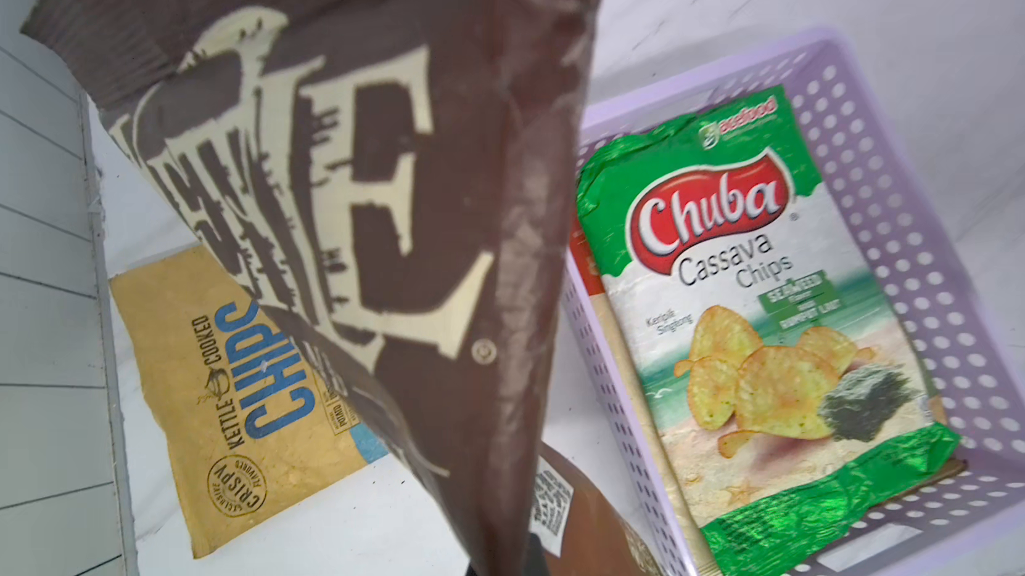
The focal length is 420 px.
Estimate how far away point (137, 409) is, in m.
0.340
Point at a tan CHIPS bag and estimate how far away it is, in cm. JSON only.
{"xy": [266, 437], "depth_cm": 32.2}
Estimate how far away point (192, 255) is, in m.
0.343
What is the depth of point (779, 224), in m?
0.300
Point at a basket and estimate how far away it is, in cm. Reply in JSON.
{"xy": [965, 509], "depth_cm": 27.6}
